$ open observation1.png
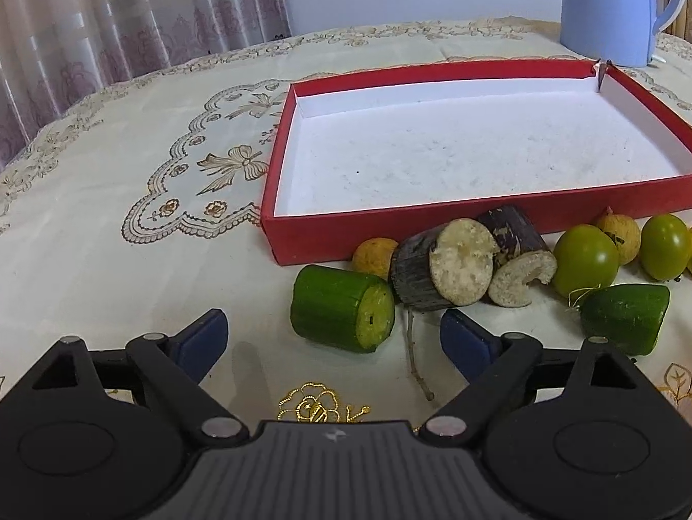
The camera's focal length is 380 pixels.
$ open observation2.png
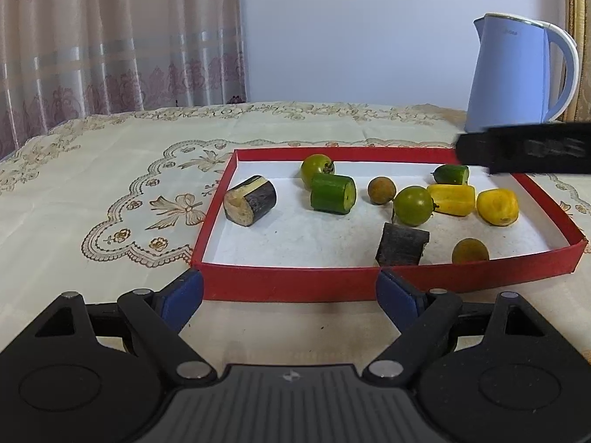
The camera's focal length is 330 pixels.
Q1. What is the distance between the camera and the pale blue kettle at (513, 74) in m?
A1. 0.416 m

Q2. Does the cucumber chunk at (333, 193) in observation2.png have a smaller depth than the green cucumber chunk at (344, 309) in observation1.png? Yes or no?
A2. no

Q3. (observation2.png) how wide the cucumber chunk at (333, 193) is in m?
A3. 0.043 m

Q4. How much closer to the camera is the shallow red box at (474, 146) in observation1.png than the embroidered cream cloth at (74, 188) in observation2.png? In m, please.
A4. 0.092 m

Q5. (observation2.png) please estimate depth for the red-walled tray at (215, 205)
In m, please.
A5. 0.262 m

